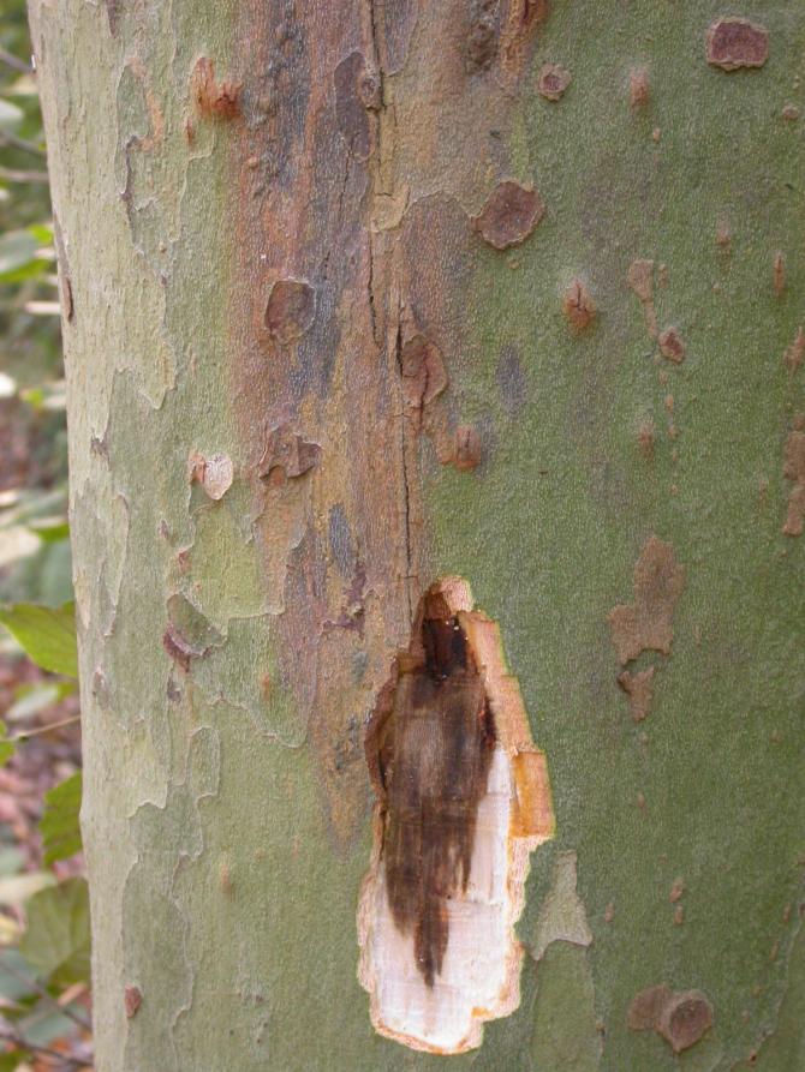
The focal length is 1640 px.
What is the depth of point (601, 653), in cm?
41.3
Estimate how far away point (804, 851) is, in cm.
42.3
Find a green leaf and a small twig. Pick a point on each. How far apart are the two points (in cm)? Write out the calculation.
Green leaf: at (59, 933), depth ~ 71.1 cm
Small twig: at (46, 729), depth ~ 67.7 cm
Gap across the image ~ 9.2 cm
Depth gap = 71.1 - 67.7 = 3.4 cm
Total distance = sqrt(gap across the image**2 + depth gap**2) = sqrt(9.2**2 + 3.4**2) = 9.8 cm
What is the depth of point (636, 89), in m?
0.401
